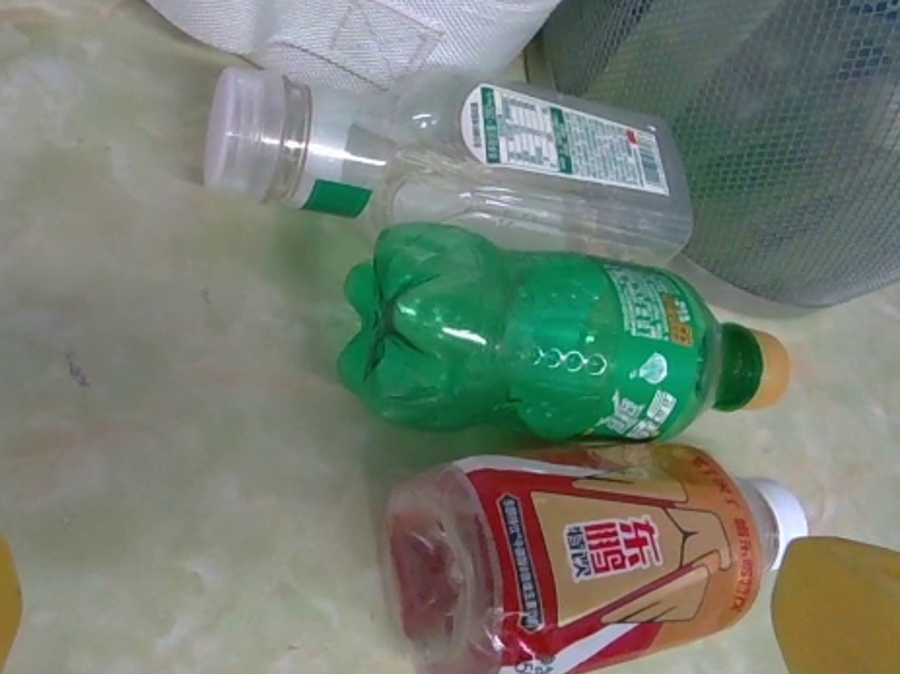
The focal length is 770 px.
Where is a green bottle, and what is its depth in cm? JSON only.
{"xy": [551, 346], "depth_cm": 21.7}
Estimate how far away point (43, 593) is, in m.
0.188
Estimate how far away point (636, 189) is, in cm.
25.5
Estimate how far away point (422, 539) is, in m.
0.211
